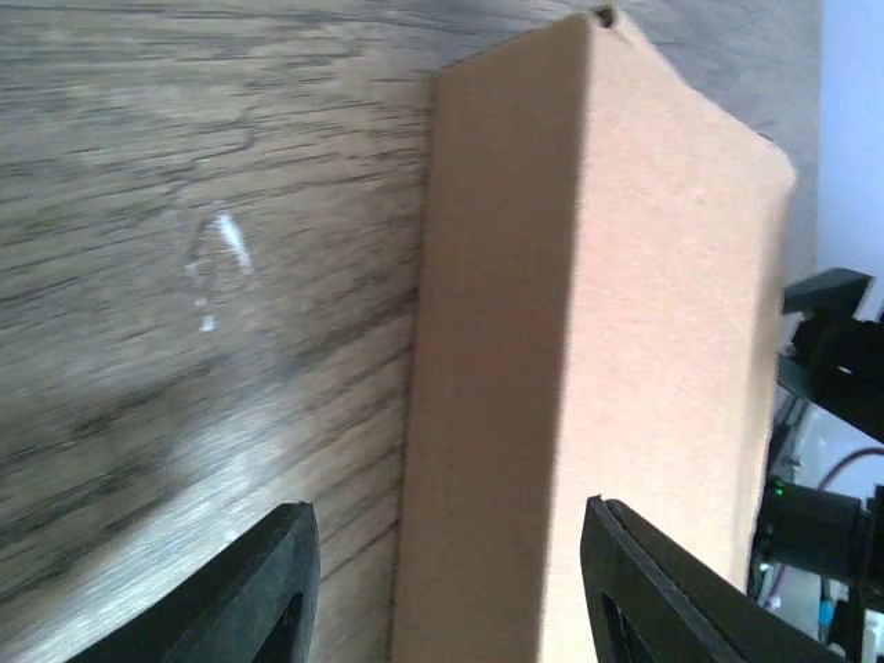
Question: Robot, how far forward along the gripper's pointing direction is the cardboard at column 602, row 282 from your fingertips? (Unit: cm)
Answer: 4.1

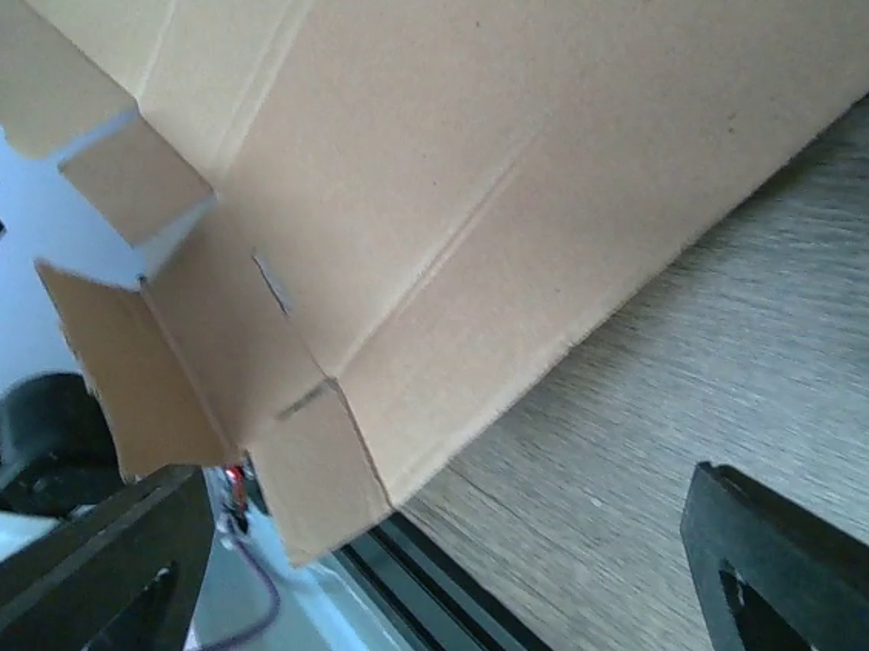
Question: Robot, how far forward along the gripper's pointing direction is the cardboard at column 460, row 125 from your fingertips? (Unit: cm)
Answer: 10.2

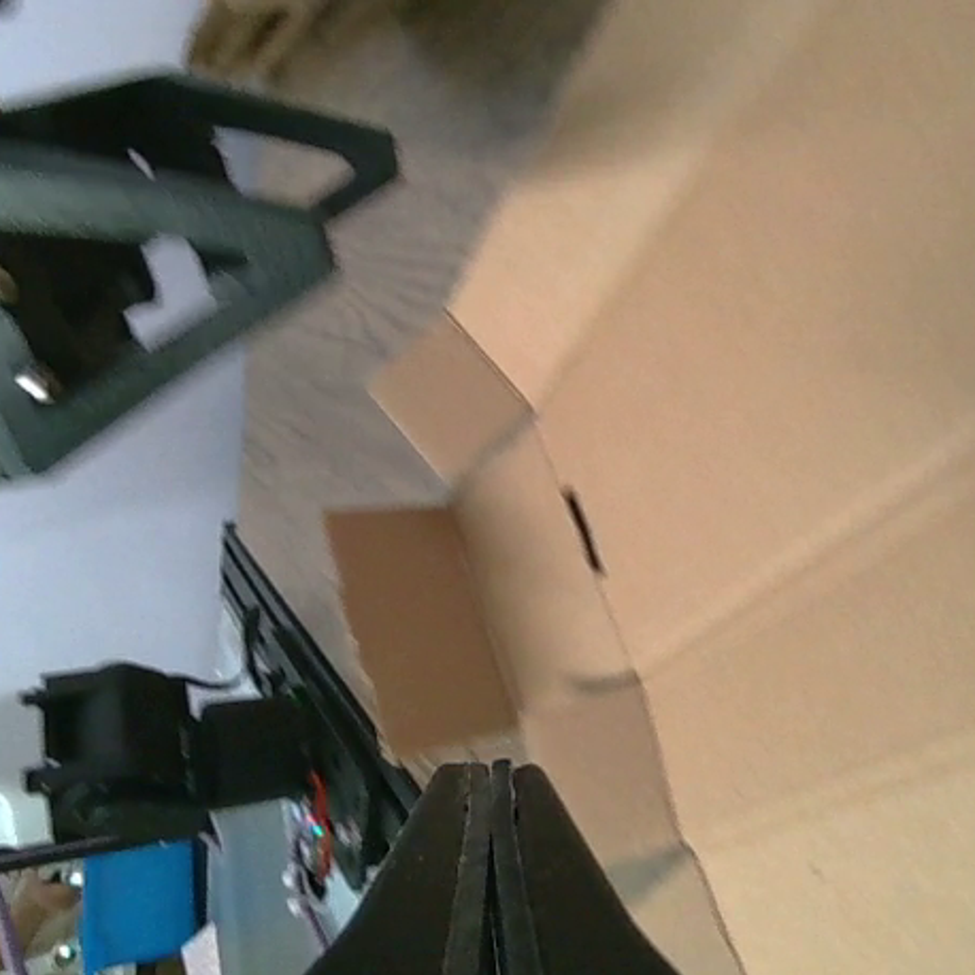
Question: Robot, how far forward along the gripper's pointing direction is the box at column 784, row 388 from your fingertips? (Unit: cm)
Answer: 11.5

